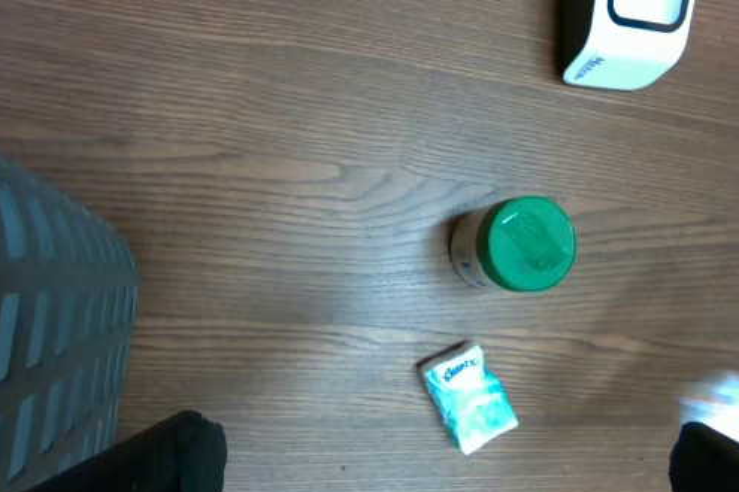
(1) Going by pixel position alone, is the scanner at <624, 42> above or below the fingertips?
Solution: above
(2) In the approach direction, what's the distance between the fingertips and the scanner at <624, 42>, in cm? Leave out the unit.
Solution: 34.5
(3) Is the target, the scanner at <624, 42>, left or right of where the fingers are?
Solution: right
